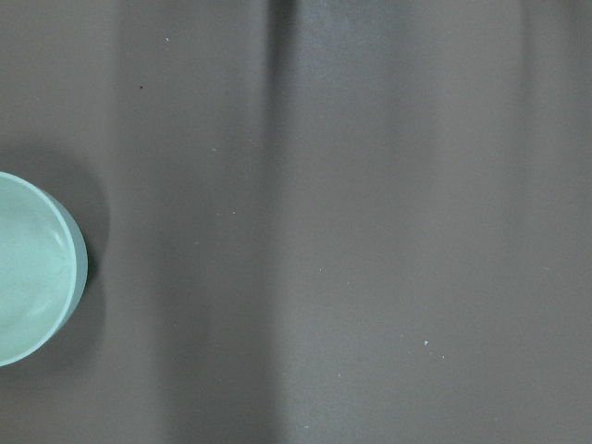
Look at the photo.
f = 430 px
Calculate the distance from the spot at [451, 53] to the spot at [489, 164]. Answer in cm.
Looks like 9.2 centimetres.

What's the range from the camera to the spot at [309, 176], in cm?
The spot at [309, 176] sits about 33.8 centimetres away.

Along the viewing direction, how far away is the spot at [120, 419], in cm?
The depth is 34.2 centimetres.

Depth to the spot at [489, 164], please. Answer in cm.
33.3 centimetres.

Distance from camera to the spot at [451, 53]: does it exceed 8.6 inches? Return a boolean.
True

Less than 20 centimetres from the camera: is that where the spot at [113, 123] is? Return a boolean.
False

